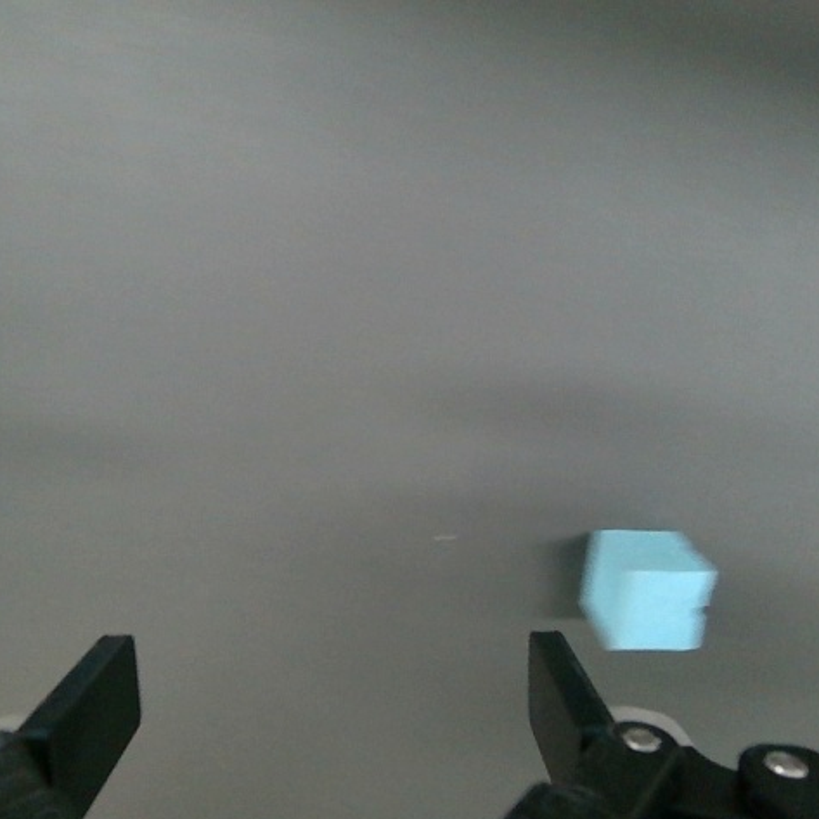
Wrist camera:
* **grip width for the small light sky-blue foam cube:** 95 millimetres.
